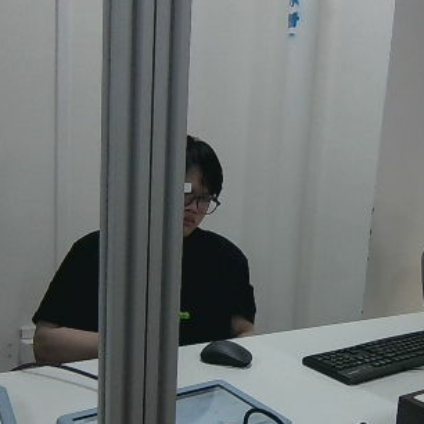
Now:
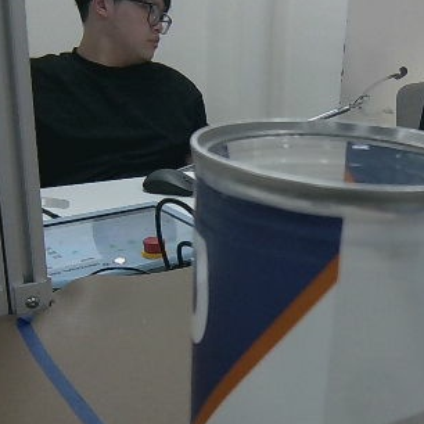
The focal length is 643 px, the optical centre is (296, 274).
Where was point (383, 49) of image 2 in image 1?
[408, 210]
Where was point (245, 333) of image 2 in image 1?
out of view
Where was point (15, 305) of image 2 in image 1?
out of view
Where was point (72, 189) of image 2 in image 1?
hidden
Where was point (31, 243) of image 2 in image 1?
out of view
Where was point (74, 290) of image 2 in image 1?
out of view
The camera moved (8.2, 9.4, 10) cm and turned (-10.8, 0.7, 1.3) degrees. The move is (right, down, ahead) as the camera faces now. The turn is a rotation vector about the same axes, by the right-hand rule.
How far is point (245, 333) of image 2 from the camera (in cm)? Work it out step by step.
In image 1: out of view, so can't triangulate
Depth by eye: about 14.4 cm
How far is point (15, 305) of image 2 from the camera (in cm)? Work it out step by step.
In image 1: out of view, so can't triangulate
Depth by eye: about 50.2 cm
